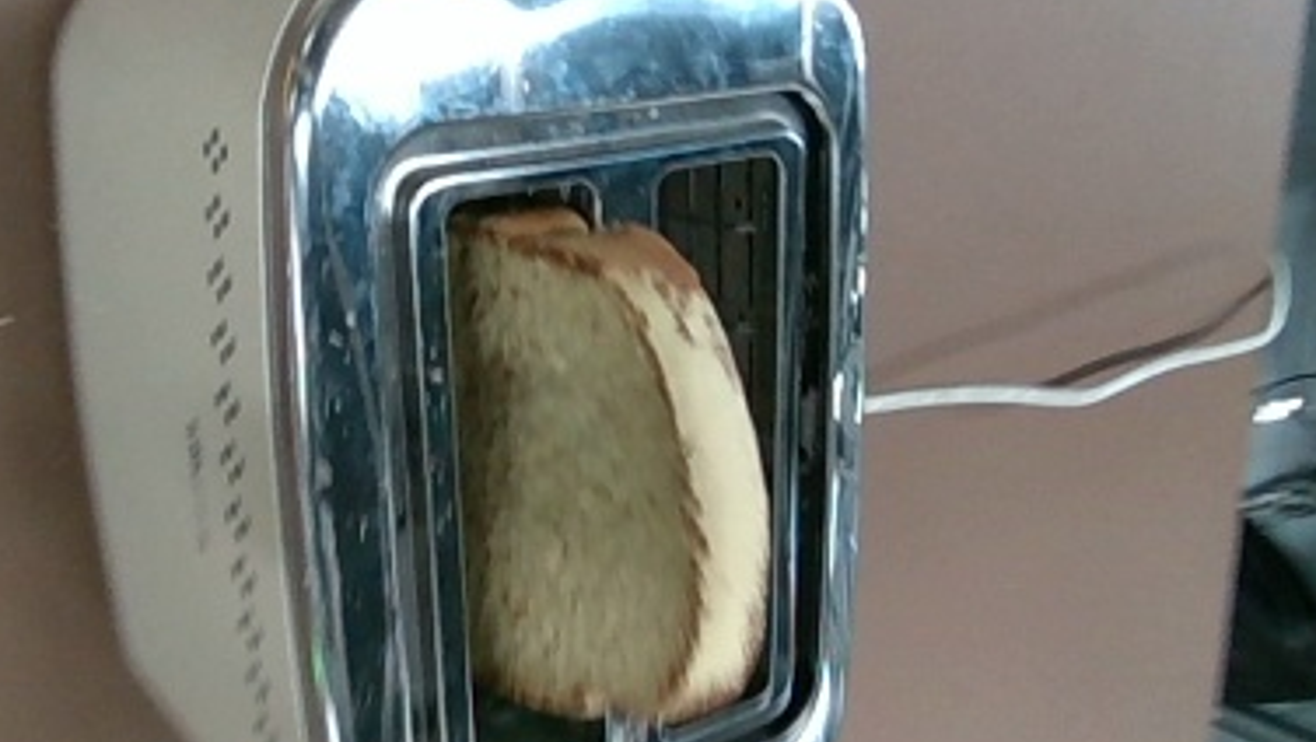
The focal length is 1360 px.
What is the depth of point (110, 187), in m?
0.336
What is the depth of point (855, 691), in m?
0.640
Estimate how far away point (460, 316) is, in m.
0.283
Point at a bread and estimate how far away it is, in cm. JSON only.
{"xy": [600, 460], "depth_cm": 26.3}
